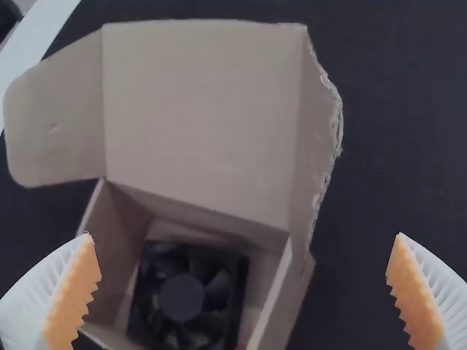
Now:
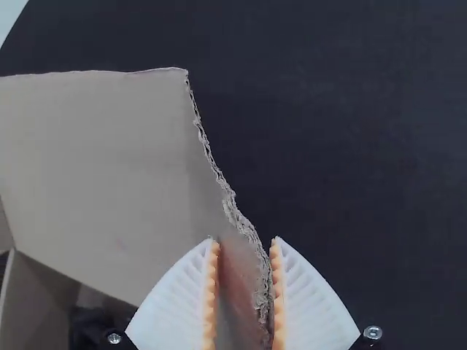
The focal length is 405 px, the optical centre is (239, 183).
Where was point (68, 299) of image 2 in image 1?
[135, 240]
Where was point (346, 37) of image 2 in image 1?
[385, 44]
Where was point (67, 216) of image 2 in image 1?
[180, 138]
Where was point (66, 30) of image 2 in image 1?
[133, 18]
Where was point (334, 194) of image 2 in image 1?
[375, 158]
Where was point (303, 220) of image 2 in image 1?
[351, 176]
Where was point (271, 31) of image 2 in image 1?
[325, 35]
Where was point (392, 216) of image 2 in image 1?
[419, 176]
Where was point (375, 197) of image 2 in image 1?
[406, 162]
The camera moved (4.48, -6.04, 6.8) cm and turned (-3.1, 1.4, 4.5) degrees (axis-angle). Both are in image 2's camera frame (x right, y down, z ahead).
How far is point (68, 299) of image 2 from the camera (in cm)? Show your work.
Match in image 1: (135, 240)
Lens distortion: too large to triangulate
Estimated depth ≈ 31.7 cm
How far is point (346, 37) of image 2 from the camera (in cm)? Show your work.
Match in image 1: (385, 44)
Lens distortion: too large to triangulate
Estimated depth ≈ 33.4 cm
